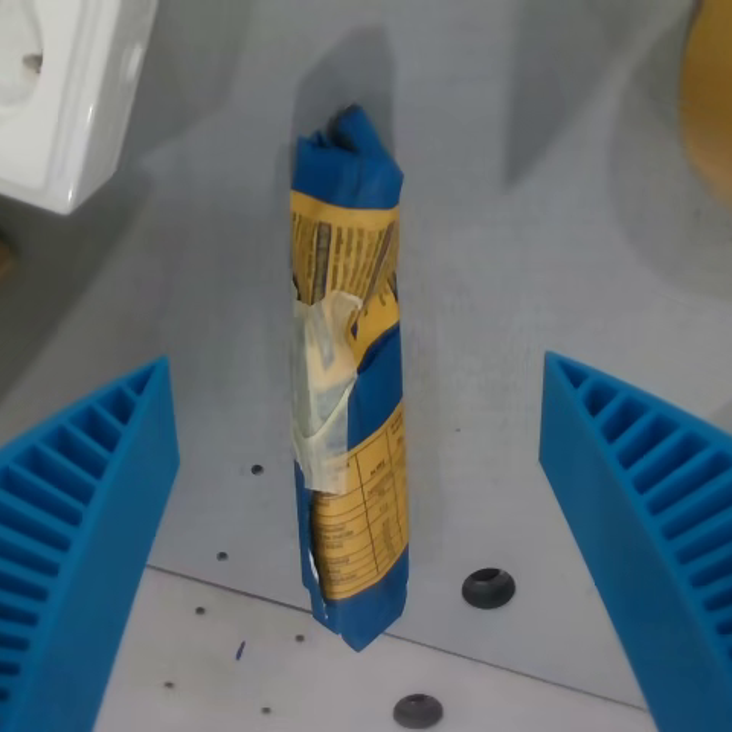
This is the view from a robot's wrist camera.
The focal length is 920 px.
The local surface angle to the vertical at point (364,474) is 45°.
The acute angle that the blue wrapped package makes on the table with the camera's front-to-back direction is 3°.
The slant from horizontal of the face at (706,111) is 89°.
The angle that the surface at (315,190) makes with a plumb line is 33°.
